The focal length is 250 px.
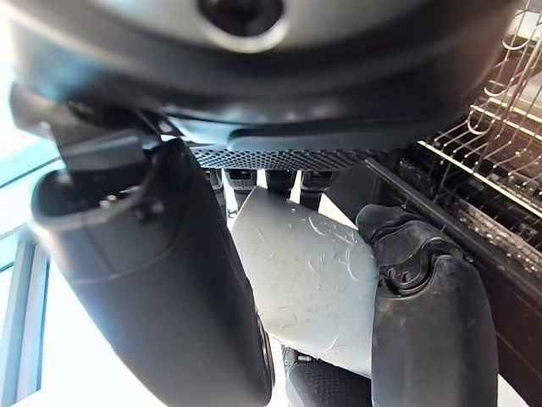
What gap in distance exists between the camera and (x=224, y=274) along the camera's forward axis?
0.221ft

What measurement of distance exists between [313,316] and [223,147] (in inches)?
2.97

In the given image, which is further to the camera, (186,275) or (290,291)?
(290,291)

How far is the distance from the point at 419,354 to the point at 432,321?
1.3 cm

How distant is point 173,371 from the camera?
0.067m

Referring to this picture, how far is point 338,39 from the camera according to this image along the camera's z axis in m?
0.044

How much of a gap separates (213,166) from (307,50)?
0.048 metres

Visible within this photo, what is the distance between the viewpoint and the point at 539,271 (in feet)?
0.935

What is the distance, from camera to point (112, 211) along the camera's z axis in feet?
0.159

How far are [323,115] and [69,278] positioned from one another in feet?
0.205

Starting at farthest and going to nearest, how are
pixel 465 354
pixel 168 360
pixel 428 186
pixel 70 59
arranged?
1. pixel 428 186
2. pixel 465 354
3. pixel 168 360
4. pixel 70 59

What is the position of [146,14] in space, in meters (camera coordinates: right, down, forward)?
(-0.019, -0.030, 0.039)

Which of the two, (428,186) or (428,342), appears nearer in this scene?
(428,342)

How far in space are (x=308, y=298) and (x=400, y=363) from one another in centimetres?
4.4

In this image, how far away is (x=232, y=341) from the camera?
0.072 m

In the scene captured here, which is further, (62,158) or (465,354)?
(465,354)

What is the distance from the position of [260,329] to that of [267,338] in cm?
1.1

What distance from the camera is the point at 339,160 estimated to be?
0.082 meters

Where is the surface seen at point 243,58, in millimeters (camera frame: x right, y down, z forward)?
(-5, -27, 45)

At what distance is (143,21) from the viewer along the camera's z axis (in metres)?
0.040

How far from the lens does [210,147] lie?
0.224ft

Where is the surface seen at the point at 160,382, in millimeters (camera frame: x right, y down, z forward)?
(-28, 44, 66)

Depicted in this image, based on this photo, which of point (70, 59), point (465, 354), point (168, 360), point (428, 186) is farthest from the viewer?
point (428, 186)
